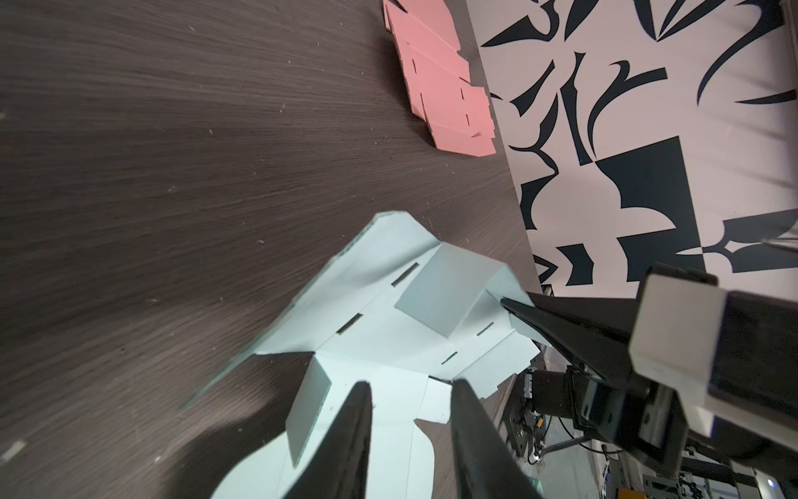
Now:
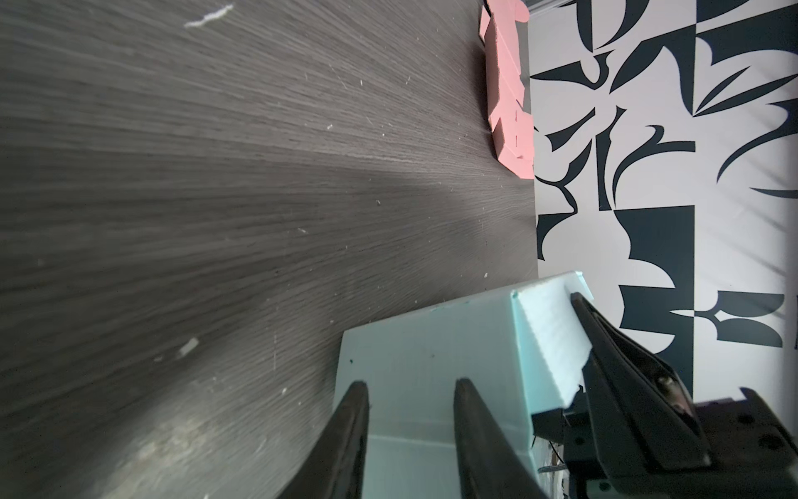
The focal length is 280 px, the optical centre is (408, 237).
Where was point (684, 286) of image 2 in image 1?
[686, 224]
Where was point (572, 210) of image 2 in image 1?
[553, 171]
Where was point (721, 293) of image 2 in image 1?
[727, 223]
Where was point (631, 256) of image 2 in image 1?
[623, 205]
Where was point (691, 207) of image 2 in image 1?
[675, 139]
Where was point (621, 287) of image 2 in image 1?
[620, 239]
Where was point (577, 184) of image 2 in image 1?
[552, 143]
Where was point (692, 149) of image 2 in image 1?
[663, 76]
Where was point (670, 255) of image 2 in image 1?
[663, 194]
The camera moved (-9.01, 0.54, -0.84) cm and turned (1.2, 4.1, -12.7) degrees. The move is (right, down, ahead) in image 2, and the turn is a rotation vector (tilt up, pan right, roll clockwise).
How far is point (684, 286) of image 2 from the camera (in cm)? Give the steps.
Same point in image 1: (686, 224)
Lens distortion: small
Corrected for the turn = (686, 224) rotated by (-1.2, -4.1, 12.7) degrees = (645, 286)
Disparity in x = 645 - 684 = -39 px
Pixels from centre = 645 - 408 = 237 px
Depth = (focal length * move right - pixels from centre * move ahead) / disparity = (280 * (-9.01) - 237 * (-0.84)) / (-39) = (-2522.8 - (-199.08)) / (-39) = -2323.72 / (-39) = 59.6 cm
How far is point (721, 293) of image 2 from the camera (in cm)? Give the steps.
Same point in image 1: (727, 223)
Lens distortion: small
Corrected for the turn = (727, 223) rotated by (-1.2, -4.1, 12.7) degrees = (680, 293)
Disparity in x = 680 - 721 = -41 px
Pixels from centre = 680 - 408 = 272 px
Depth = (focal length * move right - pixels from centre * move ahead) / disparity = (280 * (-9.01) - 272 * (-0.84)) / (-41) = (-2522.8 - (-228.48)) / (-41) = -2294.32 / (-41) = 56.0 cm
